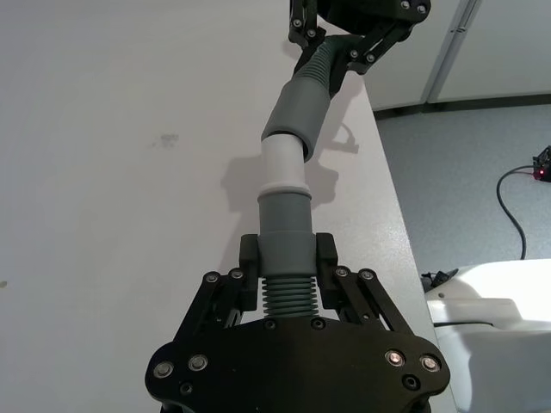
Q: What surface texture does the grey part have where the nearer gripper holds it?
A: It has a series of parallel ridges.
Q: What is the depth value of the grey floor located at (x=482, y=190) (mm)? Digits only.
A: 1010
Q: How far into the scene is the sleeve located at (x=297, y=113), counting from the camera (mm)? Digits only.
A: 174
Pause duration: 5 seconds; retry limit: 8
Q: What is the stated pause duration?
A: 5 seconds
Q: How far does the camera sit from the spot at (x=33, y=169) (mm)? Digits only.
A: 266
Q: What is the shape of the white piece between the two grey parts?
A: Cylindrical
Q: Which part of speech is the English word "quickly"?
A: An adverb
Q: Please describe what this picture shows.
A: Two black robotic grippers hold grey tubular parts joined by a white piece above a pale table, with a grey floor visible to the right.
